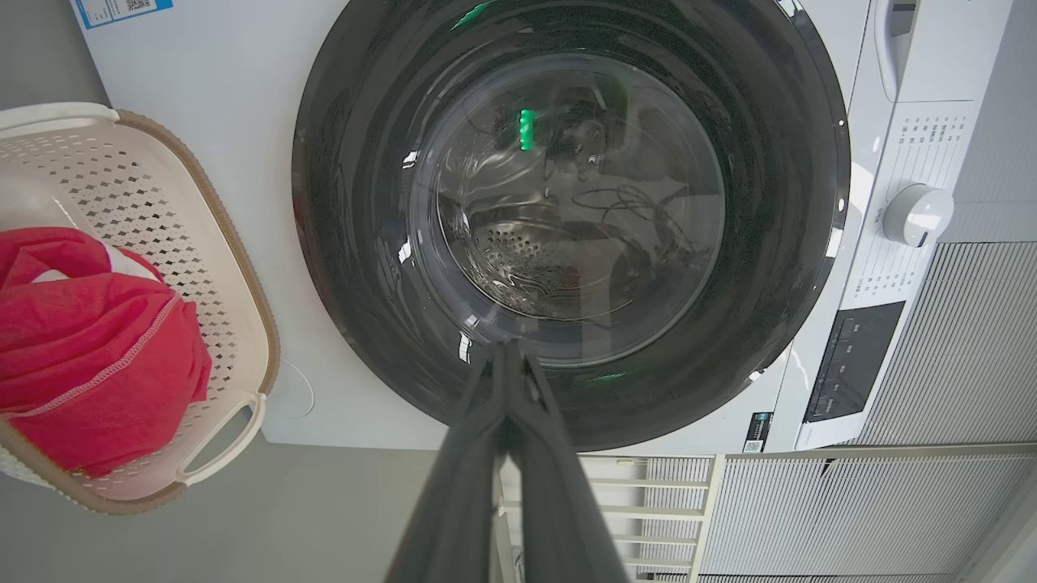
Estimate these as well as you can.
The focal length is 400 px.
Hooking the knob near <919, 211> and towing it rightward across the picture would take it which way, away from the centre or toward the centre?
Away from the centre.
Which way should the knob near <919, 211> slide to get closer to the centre of the photo, right or left?
Left.
